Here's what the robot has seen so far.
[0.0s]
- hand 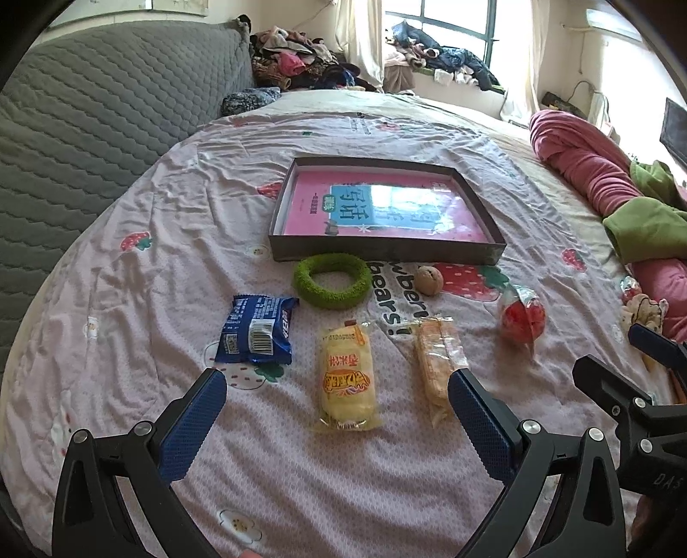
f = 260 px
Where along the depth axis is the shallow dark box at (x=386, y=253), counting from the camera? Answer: 30.6 cm.
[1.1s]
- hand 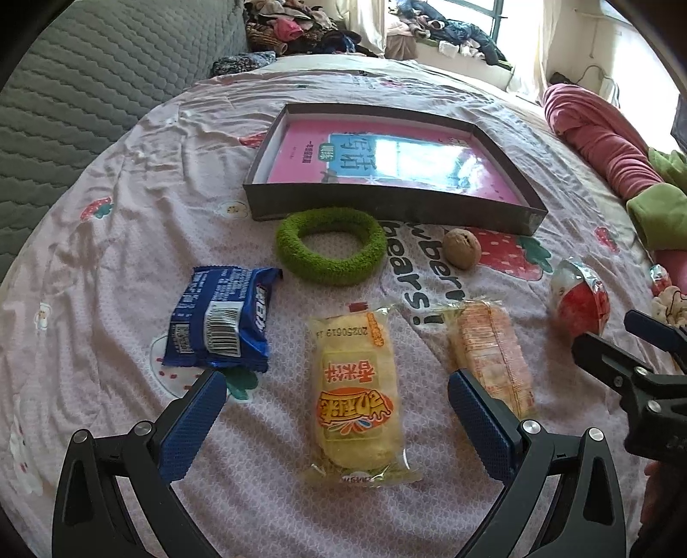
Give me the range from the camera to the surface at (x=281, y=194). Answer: 20.1 cm.
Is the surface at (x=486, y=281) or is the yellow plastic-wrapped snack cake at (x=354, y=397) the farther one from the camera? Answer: The surface at (x=486, y=281).
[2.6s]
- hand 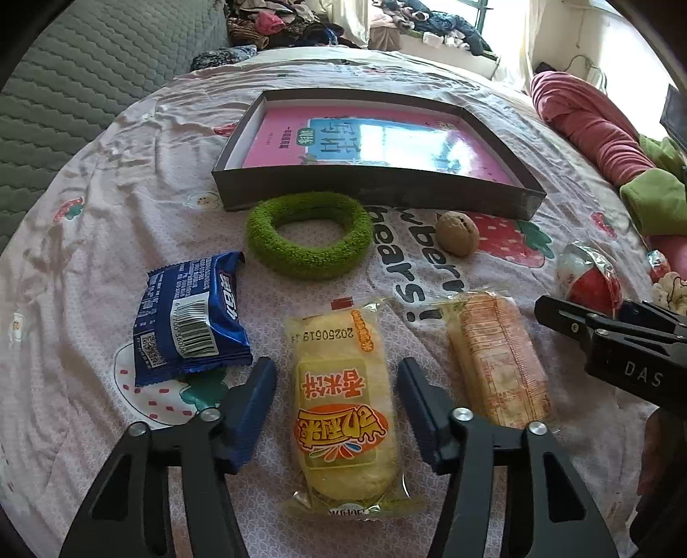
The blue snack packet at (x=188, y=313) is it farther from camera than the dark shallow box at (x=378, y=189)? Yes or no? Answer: No.
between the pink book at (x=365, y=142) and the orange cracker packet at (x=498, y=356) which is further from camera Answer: The pink book.
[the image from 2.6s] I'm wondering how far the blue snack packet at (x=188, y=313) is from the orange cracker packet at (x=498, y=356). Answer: 14.7 cm.
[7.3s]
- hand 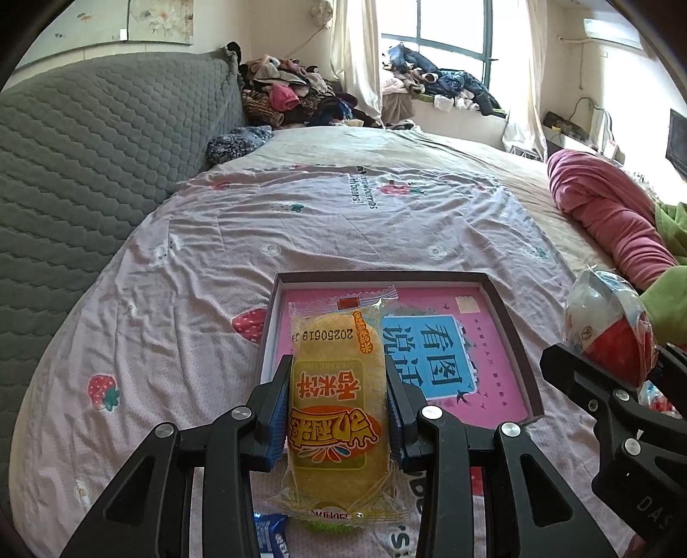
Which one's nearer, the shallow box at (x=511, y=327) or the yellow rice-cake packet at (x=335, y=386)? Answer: The yellow rice-cake packet.
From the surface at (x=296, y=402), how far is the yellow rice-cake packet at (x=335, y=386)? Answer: 1.5 cm.
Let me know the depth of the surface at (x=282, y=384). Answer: 9.5 cm.
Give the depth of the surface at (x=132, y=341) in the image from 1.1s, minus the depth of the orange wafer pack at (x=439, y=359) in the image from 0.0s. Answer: -5.6 cm.
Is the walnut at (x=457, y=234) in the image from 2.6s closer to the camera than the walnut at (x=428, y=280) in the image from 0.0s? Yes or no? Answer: Yes.
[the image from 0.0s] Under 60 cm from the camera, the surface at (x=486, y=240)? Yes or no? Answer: Yes.
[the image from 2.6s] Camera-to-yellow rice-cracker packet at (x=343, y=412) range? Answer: 9.0 cm.
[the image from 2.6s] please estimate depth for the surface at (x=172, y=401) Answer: 10.4 cm.
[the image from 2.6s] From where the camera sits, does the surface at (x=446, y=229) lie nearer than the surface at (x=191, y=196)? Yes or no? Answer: Yes.
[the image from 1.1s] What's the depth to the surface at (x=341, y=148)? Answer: 28.7 cm.
